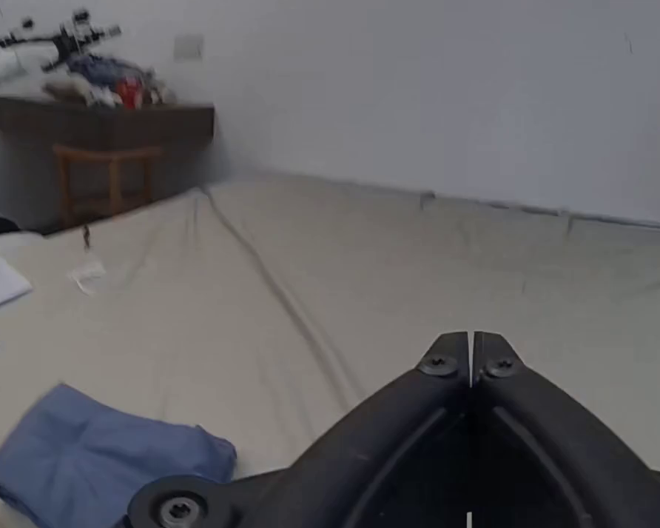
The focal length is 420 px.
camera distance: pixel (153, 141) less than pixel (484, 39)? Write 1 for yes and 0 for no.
0
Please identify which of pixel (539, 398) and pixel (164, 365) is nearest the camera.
pixel (539, 398)
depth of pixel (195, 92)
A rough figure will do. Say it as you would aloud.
one hundred seventy-three centimetres
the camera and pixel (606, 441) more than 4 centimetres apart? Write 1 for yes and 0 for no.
1
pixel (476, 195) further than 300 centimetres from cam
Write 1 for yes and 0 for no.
0
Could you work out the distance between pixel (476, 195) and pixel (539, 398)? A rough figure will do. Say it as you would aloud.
one hundred forty-four centimetres
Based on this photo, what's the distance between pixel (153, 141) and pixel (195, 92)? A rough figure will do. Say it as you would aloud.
forty-one centimetres
